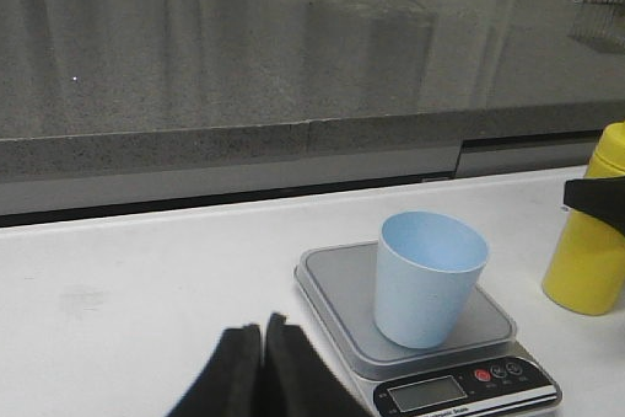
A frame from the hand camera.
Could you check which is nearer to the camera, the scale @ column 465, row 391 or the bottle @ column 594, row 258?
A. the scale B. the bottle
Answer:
A. the scale
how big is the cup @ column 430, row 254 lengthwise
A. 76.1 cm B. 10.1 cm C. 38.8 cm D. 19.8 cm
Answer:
B. 10.1 cm
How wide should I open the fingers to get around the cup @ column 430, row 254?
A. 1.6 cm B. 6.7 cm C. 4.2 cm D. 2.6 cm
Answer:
B. 6.7 cm
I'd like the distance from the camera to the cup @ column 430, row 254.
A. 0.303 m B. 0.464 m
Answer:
B. 0.464 m
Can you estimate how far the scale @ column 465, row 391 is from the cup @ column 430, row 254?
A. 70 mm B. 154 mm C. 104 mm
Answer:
C. 104 mm
